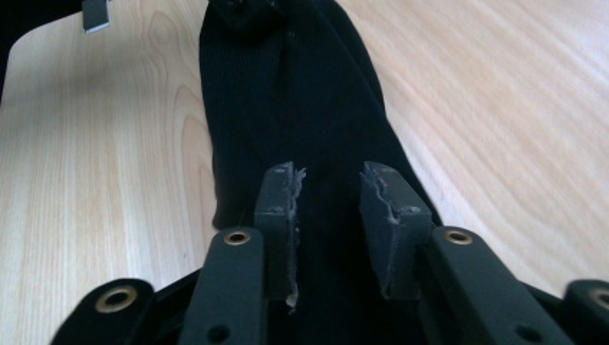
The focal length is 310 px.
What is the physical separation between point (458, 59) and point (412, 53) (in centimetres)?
2.6

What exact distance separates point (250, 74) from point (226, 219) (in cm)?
6.9

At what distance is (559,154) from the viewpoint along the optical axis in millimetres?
144

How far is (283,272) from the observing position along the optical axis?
7.4 centimetres

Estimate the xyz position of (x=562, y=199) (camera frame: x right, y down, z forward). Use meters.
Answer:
(0.111, 0.012, 0.133)

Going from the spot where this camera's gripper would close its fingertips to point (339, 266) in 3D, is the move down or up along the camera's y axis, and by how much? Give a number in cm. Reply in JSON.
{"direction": "down", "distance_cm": 2.4}

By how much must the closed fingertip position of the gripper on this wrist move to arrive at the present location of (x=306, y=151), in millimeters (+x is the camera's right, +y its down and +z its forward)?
(-8, -15, 17)

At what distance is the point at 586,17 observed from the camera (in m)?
0.183

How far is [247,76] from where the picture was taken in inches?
5.89

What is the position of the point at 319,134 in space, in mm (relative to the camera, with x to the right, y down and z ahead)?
(7, -16, 132)

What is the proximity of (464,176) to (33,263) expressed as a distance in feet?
0.703

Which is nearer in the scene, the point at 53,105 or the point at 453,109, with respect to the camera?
the point at 453,109

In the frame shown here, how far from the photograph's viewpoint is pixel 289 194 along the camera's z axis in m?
0.080

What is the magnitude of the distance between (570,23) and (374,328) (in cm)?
21.1

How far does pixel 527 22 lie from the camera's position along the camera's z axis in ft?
0.619

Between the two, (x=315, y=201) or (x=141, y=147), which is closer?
(x=315, y=201)

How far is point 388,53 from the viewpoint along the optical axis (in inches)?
7.55

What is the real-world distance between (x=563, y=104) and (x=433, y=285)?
5.97 inches

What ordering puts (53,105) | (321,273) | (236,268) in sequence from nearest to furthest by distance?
(236,268) < (321,273) < (53,105)

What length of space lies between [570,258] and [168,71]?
241 millimetres

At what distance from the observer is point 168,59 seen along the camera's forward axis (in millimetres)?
220

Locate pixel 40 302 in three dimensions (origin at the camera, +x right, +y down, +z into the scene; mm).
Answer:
(-122, 60, 144)

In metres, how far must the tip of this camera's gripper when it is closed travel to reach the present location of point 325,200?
0.005

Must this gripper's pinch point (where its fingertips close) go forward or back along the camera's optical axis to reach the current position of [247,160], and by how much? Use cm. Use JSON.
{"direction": "forward", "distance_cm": 2.2}

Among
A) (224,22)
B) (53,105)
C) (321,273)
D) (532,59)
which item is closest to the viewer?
(321,273)

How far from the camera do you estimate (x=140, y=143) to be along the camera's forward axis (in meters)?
0.184
